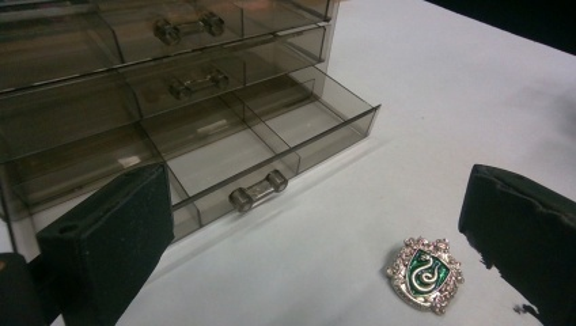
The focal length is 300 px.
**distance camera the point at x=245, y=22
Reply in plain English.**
Roughly 17.9 cm from the viewpoint.

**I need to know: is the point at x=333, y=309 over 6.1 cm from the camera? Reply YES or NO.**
YES

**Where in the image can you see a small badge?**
x=424, y=272

